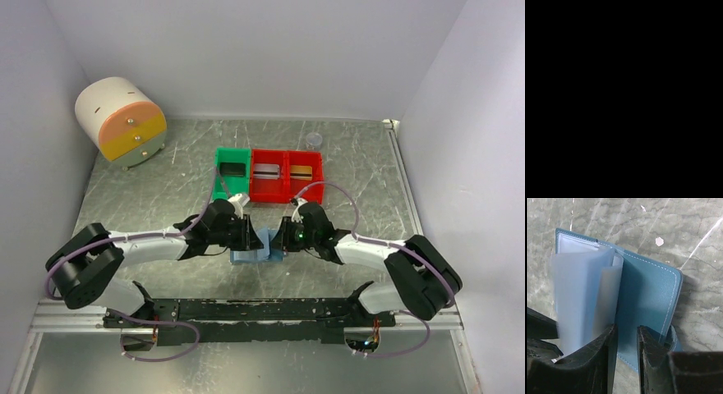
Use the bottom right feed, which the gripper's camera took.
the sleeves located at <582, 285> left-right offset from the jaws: left 3.1 centimeters
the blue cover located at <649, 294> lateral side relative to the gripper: right
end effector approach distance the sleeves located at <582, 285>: 0.5 centimeters
